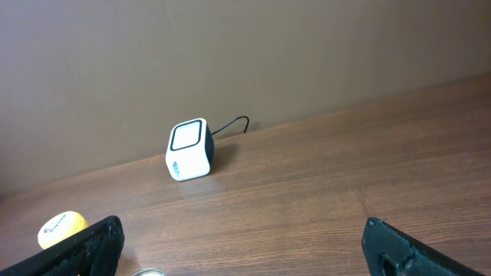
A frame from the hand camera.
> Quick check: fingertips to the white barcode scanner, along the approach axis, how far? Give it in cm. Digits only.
38.6
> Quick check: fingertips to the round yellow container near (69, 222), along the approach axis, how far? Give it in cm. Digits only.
18.6
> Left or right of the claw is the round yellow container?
left
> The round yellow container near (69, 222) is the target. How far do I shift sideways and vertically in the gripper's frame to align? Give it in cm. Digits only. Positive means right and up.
-24.0, -17.7
